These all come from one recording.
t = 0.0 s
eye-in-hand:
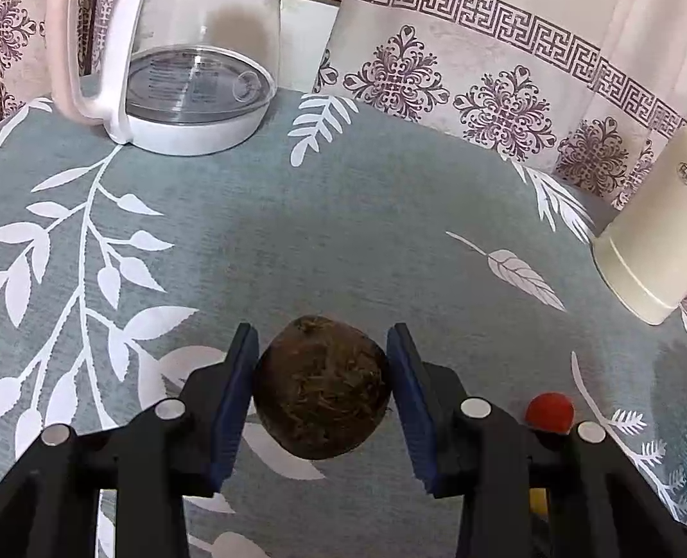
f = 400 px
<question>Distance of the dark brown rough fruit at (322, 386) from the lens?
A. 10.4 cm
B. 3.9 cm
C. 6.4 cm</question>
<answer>A</answer>
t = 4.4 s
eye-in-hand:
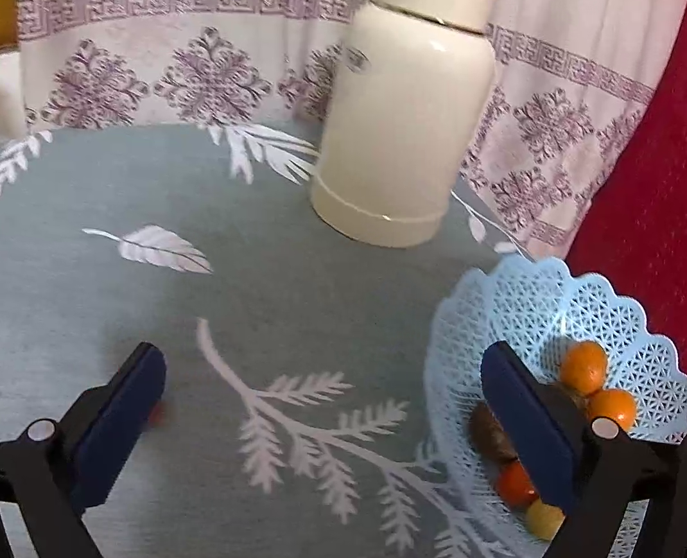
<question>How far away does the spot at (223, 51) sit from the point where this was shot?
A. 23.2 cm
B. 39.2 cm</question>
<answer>B</answer>
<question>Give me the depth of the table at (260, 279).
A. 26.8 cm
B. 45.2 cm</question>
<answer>A</answer>
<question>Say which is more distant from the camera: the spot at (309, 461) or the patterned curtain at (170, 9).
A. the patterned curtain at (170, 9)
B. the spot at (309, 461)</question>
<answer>A</answer>
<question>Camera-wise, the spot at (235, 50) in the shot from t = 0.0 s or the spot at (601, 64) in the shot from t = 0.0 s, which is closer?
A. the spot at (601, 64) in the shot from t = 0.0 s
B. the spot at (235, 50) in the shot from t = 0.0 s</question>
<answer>B</answer>
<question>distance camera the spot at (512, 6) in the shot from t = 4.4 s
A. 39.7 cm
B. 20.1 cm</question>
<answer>A</answer>
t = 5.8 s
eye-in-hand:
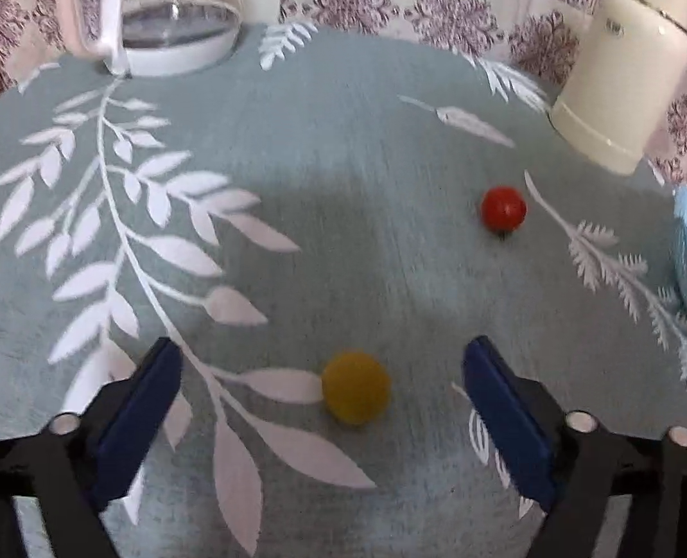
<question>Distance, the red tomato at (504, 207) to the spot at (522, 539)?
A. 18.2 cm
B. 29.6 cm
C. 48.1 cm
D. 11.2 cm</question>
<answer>A</answer>
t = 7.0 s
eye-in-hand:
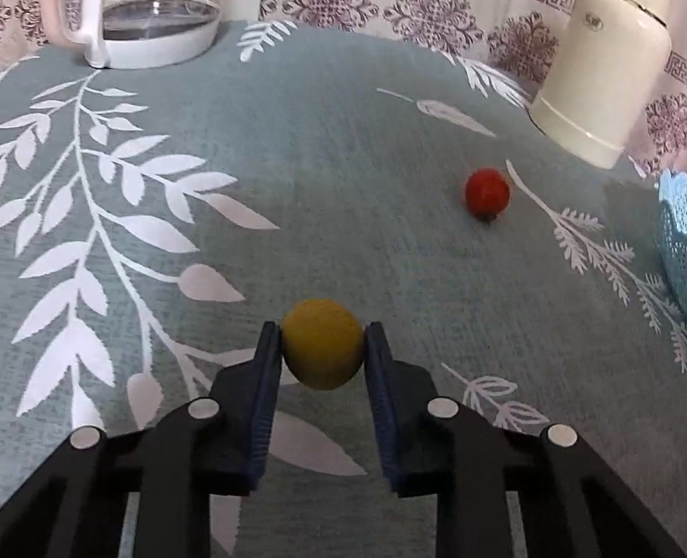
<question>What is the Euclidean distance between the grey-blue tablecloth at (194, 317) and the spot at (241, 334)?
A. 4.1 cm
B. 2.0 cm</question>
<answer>B</answer>
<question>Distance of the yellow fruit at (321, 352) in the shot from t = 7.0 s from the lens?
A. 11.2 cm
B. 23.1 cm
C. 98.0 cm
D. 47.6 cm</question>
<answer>A</answer>
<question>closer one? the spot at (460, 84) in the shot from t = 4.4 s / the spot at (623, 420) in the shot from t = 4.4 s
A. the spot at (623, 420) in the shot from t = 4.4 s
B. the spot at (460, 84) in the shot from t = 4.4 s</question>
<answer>A</answer>
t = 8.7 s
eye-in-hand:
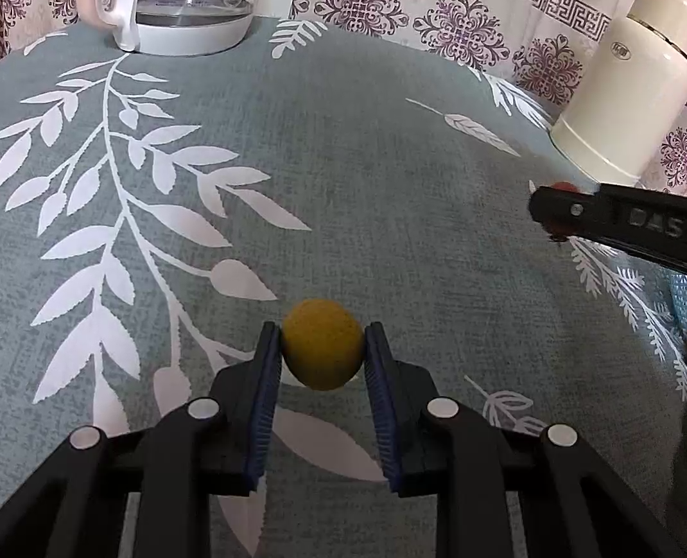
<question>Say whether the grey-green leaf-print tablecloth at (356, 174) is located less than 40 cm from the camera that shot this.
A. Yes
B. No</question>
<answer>A</answer>
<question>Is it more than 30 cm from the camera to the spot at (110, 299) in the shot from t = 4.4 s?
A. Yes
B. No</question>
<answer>B</answer>
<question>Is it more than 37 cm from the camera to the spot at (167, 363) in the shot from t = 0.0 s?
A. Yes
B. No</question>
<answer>B</answer>
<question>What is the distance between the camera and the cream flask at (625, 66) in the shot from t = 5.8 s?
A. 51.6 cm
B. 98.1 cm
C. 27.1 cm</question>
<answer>C</answer>
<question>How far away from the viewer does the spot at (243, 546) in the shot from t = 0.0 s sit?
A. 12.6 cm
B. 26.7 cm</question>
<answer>A</answer>
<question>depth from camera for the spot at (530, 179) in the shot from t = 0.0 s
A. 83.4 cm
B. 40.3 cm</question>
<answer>B</answer>
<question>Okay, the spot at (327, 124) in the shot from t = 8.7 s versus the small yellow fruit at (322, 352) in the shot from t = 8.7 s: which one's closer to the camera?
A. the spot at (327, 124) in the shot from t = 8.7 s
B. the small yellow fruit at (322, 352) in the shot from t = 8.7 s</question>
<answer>B</answer>
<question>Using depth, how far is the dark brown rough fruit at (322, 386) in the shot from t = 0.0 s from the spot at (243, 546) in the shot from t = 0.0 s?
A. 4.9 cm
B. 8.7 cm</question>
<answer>B</answer>
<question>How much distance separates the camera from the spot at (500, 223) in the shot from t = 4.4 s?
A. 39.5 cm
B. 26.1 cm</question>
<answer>A</answer>
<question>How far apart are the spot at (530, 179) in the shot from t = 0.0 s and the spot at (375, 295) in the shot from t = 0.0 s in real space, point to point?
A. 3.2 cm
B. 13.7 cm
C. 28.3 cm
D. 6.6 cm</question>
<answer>C</answer>
